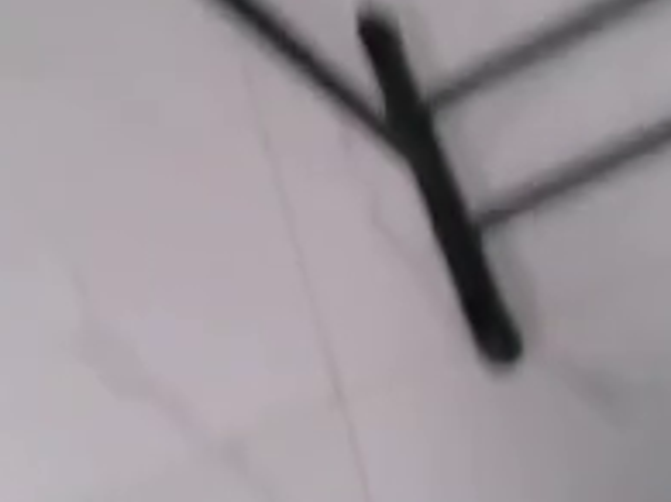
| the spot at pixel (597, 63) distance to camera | 1.10 m. |
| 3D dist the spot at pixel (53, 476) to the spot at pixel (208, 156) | 0.39 m. |
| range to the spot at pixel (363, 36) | 1.17 m. |
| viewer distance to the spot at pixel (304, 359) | 1.15 m. |
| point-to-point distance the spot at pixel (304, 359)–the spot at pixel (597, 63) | 0.41 m. |
